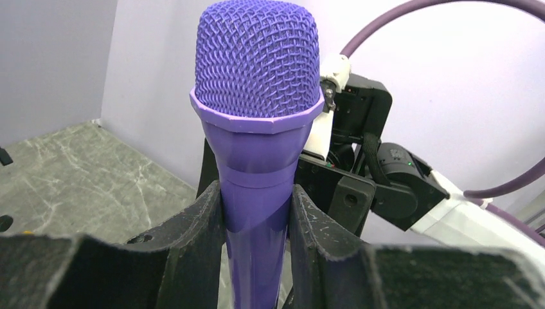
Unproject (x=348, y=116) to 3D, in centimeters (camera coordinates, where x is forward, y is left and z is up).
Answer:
(24.5, -6.7, 3.5)

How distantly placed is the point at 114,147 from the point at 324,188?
0.710 m

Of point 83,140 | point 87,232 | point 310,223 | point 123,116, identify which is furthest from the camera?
point 123,116

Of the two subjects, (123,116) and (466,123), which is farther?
(123,116)

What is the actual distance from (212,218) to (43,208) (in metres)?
0.601

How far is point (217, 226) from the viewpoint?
108 millimetres

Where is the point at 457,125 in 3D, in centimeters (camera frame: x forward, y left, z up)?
(54.3, -36.7, 6.0)

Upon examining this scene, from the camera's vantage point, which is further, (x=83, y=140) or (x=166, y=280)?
(x=83, y=140)

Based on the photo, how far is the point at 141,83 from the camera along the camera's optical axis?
0.719 metres

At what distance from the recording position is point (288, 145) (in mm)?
100

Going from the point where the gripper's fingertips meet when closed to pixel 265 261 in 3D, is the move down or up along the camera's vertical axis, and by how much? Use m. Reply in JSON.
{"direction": "down", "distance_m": 0.034}

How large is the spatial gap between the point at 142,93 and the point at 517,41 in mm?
806

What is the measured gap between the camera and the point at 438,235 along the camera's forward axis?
0.934ft

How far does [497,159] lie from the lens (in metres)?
0.546

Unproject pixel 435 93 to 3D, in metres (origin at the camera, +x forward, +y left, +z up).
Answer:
(0.534, -0.317, 0.122)

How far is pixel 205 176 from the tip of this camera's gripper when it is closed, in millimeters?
82

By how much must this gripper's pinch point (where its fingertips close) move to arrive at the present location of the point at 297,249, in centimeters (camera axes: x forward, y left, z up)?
(-5.5, -1.5, -1.4)

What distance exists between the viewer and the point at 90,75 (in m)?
0.699

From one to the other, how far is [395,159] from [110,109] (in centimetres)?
78.6

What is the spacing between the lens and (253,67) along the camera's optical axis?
85mm

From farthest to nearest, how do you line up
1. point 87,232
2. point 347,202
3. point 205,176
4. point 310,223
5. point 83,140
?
1. point 83,140
2. point 87,232
3. point 205,176
4. point 347,202
5. point 310,223

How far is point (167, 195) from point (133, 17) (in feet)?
1.426

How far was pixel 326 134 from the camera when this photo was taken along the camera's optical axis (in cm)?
20.9

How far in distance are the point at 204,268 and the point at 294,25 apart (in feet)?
0.265

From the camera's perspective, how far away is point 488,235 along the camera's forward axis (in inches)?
10.88

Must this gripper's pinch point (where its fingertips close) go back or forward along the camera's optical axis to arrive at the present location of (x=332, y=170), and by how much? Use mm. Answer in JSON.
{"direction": "forward", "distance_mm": 35}

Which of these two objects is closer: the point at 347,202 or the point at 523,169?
the point at 347,202
